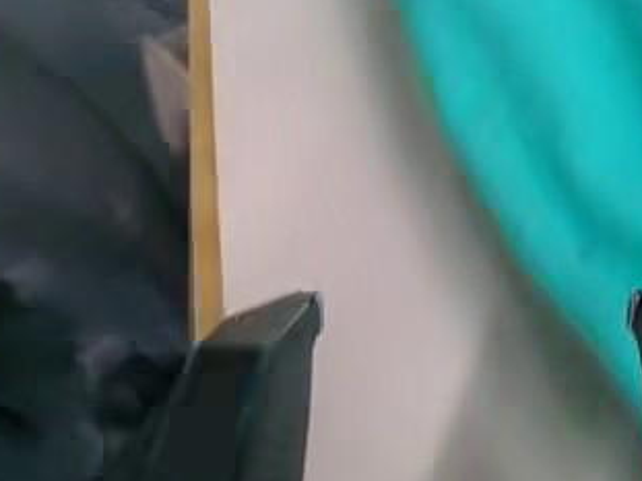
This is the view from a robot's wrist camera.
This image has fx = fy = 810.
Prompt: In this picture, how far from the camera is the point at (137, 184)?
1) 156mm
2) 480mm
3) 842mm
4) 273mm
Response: 2)

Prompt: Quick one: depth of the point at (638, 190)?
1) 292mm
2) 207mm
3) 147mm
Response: 3)

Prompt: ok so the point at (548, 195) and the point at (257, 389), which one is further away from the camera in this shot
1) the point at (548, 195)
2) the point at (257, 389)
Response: 1)

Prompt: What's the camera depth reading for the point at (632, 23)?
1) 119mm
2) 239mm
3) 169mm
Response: 3)

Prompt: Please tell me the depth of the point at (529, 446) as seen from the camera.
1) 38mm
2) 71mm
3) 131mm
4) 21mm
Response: 3)

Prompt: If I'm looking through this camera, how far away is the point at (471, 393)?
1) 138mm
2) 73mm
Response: 1)

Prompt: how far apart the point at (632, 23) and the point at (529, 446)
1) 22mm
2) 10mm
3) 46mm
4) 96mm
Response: 4)

